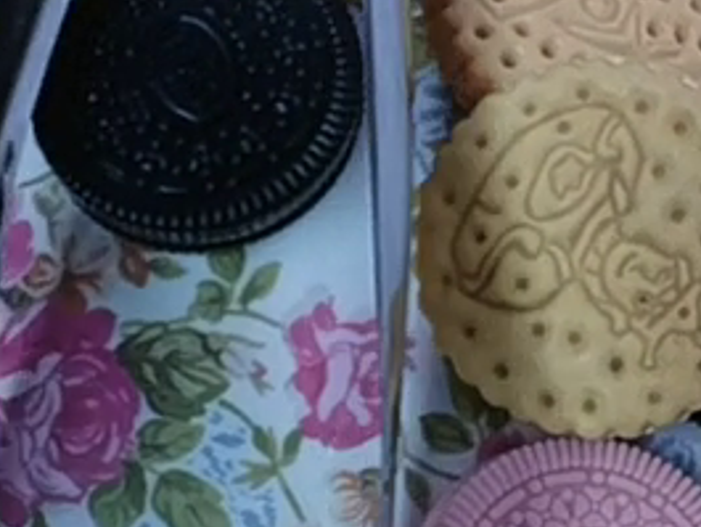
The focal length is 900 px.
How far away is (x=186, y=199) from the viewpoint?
0.11 meters

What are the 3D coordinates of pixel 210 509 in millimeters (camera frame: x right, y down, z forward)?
(-18, 32, 114)

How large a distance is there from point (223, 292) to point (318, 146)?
2.4 cm

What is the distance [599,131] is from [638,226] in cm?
1.3

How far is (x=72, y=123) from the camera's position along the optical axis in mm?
115

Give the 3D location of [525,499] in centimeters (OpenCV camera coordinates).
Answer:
(2.1, 2.9, 10.7)

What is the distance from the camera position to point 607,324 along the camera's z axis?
0.350ft

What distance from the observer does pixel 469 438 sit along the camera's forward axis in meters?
0.12

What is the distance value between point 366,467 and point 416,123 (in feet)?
0.16

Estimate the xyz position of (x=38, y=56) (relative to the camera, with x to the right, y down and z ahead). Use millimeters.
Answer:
(-39, -25, 105)

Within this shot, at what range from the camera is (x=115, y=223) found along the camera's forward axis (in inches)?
4.47

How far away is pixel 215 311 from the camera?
12.1 centimetres

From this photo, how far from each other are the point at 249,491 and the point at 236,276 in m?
0.03

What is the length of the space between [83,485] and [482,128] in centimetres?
7.0

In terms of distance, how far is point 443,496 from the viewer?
11.4 centimetres

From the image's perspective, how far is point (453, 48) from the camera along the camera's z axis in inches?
4.82

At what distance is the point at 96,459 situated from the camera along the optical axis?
0.376ft
